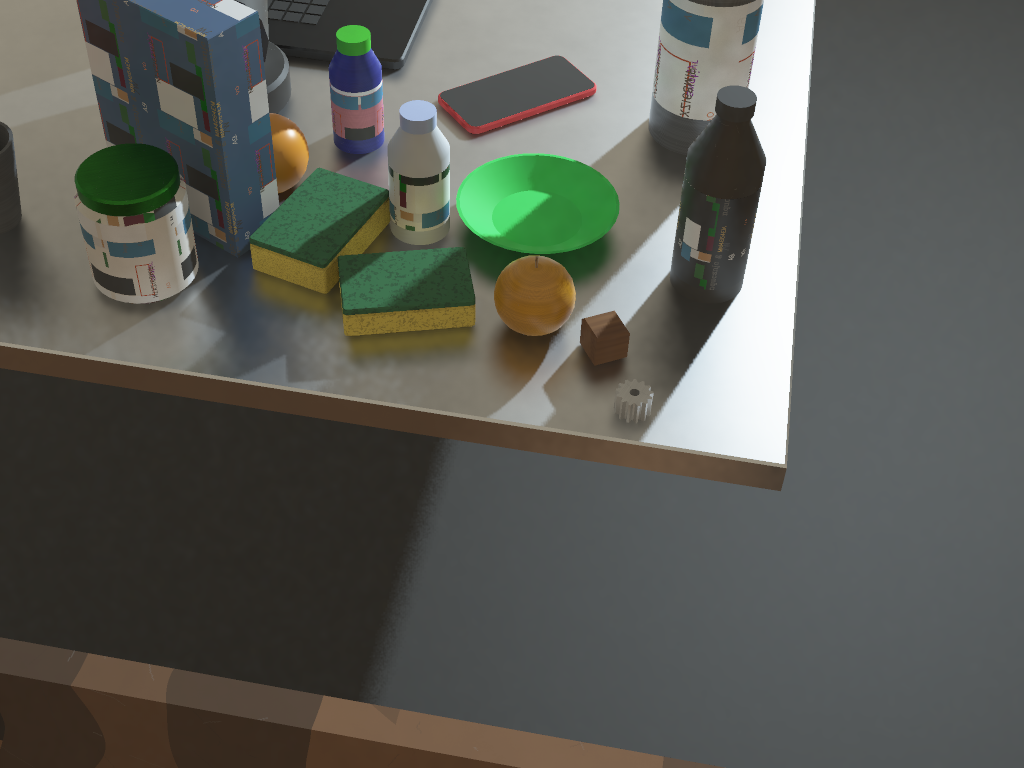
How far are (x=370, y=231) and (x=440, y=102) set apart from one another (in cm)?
21.8

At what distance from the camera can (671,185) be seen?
4.183 feet

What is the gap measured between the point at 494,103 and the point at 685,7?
0.22m

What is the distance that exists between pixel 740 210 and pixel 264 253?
15.23 inches

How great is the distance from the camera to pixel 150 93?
3.688 feet

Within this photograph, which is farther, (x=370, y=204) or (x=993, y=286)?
(x=993, y=286)

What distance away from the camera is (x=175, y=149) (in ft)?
3.77

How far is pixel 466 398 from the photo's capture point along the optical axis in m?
1.08

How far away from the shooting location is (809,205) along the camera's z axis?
2685mm

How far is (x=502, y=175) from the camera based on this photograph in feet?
4.12

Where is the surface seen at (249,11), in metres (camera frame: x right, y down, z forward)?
(-0.199, -0.283, 1.065)

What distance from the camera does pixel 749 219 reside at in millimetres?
1111

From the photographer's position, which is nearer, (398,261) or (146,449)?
(398,261)

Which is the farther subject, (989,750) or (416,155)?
(989,750)

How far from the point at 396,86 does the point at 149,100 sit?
30.9 centimetres

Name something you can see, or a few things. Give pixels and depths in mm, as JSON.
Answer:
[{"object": "sponge", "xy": [319, 229], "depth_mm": 1160}]

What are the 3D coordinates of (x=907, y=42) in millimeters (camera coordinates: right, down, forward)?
(878, -758, 3115)

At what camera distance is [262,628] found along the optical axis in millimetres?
1961
